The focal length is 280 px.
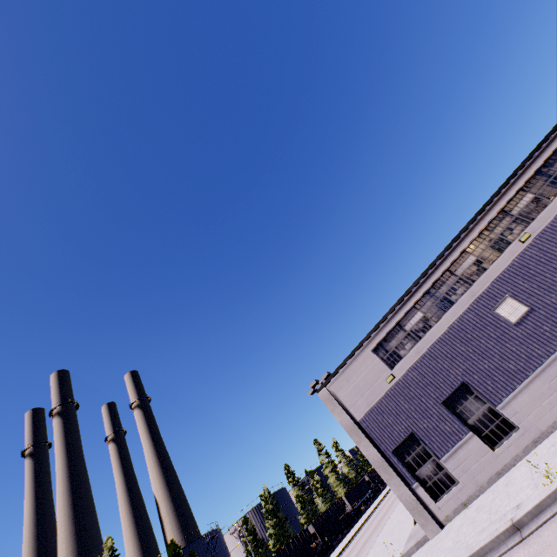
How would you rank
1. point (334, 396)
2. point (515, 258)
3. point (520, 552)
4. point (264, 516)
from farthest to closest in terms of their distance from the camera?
point (264, 516)
point (334, 396)
point (515, 258)
point (520, 552)

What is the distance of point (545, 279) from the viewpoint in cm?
1251

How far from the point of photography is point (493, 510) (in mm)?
9648

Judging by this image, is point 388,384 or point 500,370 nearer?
point 500,370

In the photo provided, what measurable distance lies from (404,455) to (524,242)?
11.8 metres

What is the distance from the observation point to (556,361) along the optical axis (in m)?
11.6

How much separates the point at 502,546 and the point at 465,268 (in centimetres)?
1098

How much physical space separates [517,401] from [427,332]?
4.33 metres

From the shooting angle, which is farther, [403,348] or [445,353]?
[403,348]

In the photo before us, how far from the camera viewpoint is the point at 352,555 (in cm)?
2661

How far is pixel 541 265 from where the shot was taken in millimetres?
12703

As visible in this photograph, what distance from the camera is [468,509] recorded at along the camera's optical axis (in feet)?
38.0

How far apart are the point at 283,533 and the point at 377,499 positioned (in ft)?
63.2

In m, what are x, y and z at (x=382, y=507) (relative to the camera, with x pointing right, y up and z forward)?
(14.54, -32.06, 38.94)

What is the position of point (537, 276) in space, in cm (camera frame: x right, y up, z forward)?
(1180, 10, 1269)

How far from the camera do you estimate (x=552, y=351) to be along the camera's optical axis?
11.8m

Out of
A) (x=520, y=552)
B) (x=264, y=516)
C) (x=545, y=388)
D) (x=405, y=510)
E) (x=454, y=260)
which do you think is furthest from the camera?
(x=264, y=516)

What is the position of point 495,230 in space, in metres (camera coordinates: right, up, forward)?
(11.07, 2.46, 14.20)

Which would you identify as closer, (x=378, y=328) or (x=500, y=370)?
(x=500, y=370)

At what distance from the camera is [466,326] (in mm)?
13664

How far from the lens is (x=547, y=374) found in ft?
38.2

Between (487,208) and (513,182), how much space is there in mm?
1663

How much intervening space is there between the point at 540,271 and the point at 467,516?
1086cm
